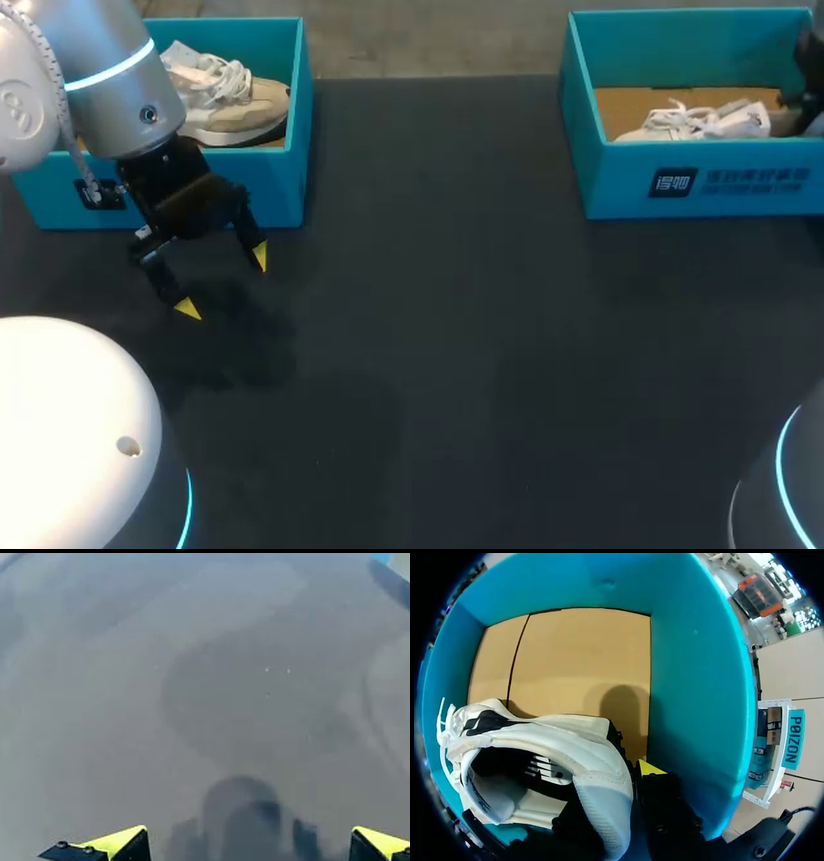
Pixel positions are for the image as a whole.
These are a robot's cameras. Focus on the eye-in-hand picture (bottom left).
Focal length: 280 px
The camera is separated from the dark matte bench @ (226, 638) by 12.3 inches.
Comparing pixel (218, 820) with pixel (333, 564), the nearer to the camera is pixel (218, 820).
From the dark matte bench @ (226, 638) to pixel (175, 635) it is 2.4 inches.
When pixel (266, 746) and pixel (175, 635) are compared by distance to the camera, the closer is pixel (266, 746).
The distance from the camera to pixel (76, 801) is 10.3 inches.
Comparing how far pixel (65, 848) and pixel (72, 725) are from the camera, the farther is pixel (72, 725).
Measured point to point, pixel (65, 848) and pixel (333, 564) are 17.5 inches apart.
